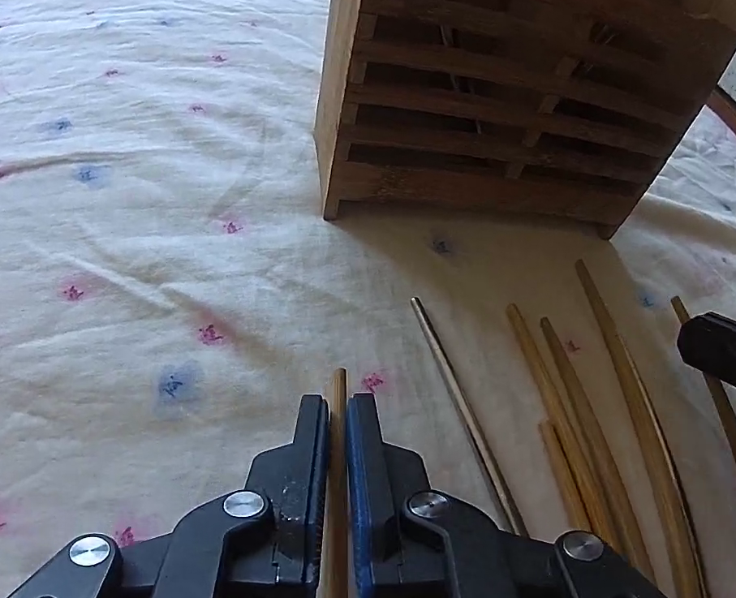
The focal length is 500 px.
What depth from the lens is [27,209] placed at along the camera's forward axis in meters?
0.152

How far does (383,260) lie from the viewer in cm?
17.6

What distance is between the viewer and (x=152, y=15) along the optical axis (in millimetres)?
257

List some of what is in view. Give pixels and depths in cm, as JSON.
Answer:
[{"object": "slatted wooden utensil holder", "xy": [518, 91], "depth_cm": 15.0}, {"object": "flowered tablecloth", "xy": [30, 235], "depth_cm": 14.7}]

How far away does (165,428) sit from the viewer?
0.123 meters

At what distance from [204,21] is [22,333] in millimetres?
226

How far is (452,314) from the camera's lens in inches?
6.65

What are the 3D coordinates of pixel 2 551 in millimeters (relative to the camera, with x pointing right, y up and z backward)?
(-91, -66, -90)

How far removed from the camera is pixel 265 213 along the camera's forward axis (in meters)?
0.177

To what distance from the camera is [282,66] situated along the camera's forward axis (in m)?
0.243

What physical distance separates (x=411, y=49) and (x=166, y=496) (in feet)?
0.458

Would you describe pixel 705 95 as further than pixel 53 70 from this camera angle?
No

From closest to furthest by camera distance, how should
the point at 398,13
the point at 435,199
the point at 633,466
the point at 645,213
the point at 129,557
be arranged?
the point at 129,557
the point at 398,13
the point at 633,466
the point at 435,199
the point at 645,213

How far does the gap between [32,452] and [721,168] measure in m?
0.449

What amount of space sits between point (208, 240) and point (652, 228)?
21.8 centimetres

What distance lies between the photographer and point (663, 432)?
159mm

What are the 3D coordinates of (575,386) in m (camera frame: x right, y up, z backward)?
(0.072, -0.030, -0.162)
